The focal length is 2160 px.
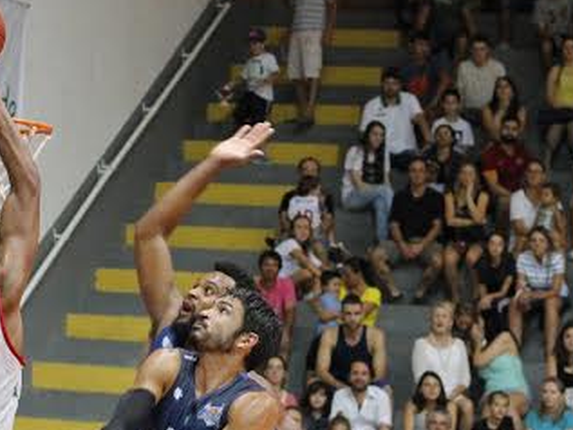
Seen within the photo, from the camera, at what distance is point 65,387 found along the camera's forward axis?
62.8 ft

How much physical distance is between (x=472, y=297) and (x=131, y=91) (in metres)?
4.39

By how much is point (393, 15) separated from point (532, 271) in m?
6.07

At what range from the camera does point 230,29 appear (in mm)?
23375

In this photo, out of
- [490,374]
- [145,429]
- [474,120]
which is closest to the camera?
[145,429]

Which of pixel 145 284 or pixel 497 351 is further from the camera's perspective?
pixel 497 351

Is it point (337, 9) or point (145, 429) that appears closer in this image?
point (145, 429)

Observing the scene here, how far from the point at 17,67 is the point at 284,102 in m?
5.19

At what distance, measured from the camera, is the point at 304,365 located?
1852 cm

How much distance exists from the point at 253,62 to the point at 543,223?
4216 millimetres

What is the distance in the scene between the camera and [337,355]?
1787 cm

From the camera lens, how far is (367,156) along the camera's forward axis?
806 inches

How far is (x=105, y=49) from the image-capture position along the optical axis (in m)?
20.7

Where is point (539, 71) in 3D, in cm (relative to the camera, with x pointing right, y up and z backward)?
(258, 147, -2227)

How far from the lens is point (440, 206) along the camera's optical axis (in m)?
19.7

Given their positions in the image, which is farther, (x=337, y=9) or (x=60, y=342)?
(x=337, y=9)

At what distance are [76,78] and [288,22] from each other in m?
4.18

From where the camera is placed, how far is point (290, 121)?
2248cm

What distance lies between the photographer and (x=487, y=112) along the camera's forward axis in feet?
67.9

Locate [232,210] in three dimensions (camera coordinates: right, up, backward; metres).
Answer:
(-0.53, 0.04, -21.29)

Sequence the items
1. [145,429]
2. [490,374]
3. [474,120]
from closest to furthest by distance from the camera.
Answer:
[145,429] → [490,374] → [474,120]

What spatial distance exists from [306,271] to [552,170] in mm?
3115

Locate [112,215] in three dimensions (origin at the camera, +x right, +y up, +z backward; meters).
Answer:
(-1.67, -0.01, -20.79)
